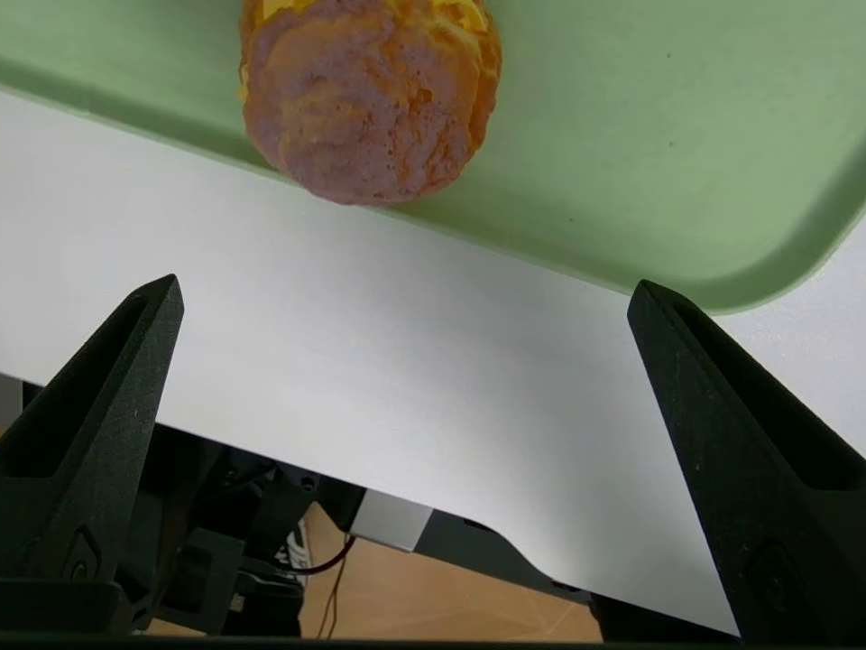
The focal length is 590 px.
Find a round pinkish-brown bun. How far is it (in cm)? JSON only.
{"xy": [372, 99], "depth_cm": 14.2}
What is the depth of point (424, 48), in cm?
13.9
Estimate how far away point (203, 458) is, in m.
0.388
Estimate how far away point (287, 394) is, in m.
0.265
